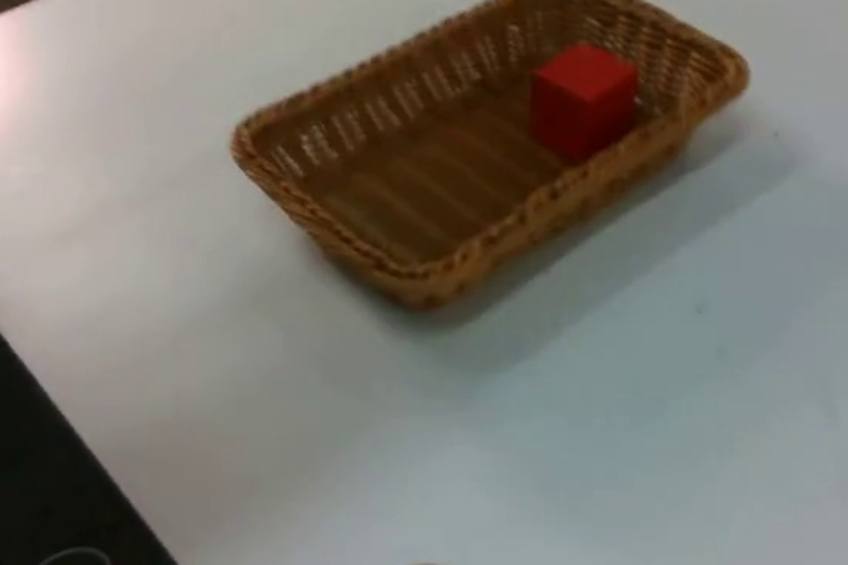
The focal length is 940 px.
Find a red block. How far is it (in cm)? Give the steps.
Location: (584, 90)
Opposite edges: (532, 99), (634, 104)
Apparent span = sqrt((634 - 532)^2 + (104 - 99)^2) = 102 px
Real span ≈ 6.6 cm
Distance = focal length * real span / apparent span = 940 * 6.6 / 102 = 60.8 cm
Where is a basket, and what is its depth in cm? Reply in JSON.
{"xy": [407, 162], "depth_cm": 63.0}
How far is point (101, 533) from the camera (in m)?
1.39
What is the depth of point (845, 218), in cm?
59.2
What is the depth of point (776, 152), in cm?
63.8
